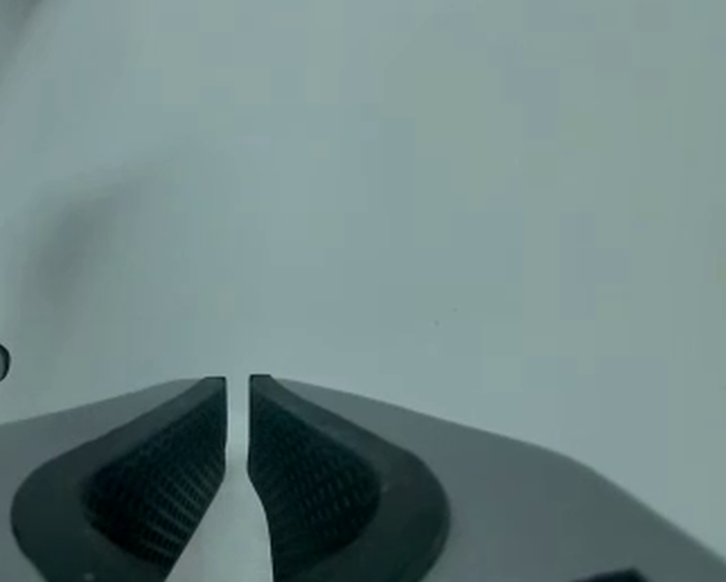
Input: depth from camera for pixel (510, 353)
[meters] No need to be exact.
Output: 0.14 m
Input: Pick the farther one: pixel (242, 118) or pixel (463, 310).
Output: pixel (242, 118)
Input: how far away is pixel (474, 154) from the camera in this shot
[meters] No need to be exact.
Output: 0.15 m
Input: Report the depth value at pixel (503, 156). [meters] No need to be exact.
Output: 0.15 m
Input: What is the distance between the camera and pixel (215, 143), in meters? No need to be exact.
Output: 0.19 m
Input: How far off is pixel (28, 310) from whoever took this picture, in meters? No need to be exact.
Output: 0.24 m
